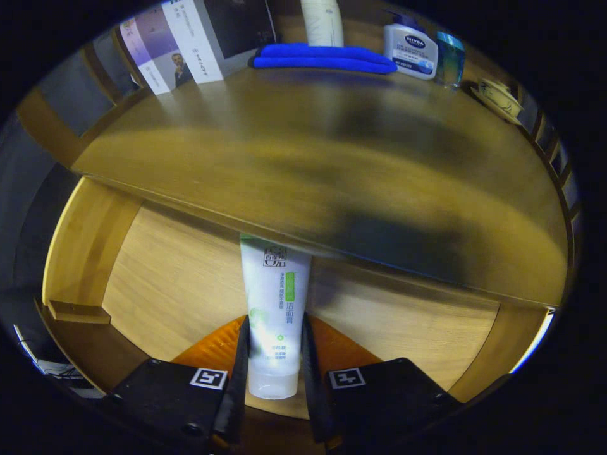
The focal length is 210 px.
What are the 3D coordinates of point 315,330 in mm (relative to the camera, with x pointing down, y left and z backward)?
(71, -9, -112)

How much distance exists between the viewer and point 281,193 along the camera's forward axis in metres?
0.078

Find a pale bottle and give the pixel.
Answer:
[322, 22]

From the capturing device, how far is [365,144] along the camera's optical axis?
0.087 meters

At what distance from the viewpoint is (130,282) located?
17.7 cm

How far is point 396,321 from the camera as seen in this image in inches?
6.33

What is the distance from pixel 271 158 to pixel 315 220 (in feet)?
0.126

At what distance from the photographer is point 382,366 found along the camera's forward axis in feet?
0.206

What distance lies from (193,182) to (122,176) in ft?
0.213

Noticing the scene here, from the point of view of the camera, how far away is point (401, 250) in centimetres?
6.8

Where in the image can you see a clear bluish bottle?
[450,57]

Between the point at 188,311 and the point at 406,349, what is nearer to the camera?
the point at 406,349

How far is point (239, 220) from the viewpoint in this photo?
0.246ft

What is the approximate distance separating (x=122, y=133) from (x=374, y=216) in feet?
0.710

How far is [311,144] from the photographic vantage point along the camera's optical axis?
0.087 m

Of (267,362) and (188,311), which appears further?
(188,311)

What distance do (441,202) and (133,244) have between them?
0.985 feet

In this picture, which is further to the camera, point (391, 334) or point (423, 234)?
point (391, 334)

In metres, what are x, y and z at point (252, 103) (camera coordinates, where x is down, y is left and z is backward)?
(-0.092, 0.030, -0.107)
